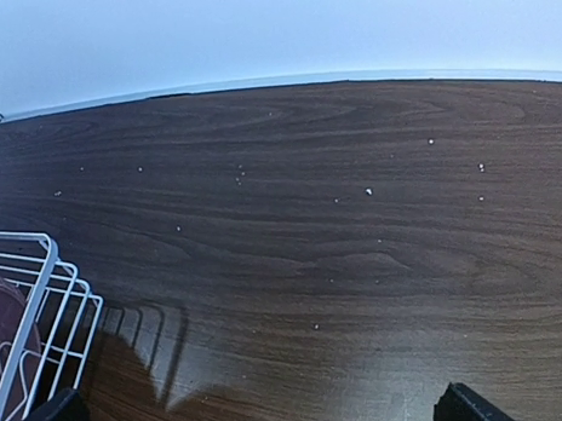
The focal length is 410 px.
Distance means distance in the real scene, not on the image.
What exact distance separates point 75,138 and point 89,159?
75 millimetres

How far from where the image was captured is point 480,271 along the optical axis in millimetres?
308

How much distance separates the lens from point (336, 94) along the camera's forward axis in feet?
1.525

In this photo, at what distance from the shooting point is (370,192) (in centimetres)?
38.0

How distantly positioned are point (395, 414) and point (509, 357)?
3.77 inches

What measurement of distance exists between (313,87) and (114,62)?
12.30 inches

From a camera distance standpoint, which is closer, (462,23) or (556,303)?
(556,303)

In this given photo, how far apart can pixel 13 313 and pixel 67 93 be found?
1.588 feet

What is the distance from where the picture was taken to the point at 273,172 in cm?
42.6

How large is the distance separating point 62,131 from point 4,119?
0.864 feet

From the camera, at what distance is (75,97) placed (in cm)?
64.9

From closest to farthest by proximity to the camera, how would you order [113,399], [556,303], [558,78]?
[556,303] < [113,399] < [558,78]

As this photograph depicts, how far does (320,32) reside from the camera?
1.498 ft

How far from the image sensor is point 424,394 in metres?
0.270

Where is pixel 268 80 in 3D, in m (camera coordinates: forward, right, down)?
(0.517, -0.016, -0.169)

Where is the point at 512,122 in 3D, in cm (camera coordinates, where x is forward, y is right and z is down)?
(37.6, 24.3, -8.9)

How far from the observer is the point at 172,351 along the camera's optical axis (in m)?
0.343

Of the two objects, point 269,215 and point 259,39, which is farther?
point 259,39

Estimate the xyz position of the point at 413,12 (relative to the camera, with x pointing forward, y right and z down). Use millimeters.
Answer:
(405, 150, -218)

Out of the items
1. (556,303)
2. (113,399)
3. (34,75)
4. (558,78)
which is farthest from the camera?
(34,75)

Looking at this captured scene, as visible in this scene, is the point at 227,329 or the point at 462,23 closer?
the point at 227,329

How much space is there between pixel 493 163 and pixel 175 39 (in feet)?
1.385

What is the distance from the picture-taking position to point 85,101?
0.638m
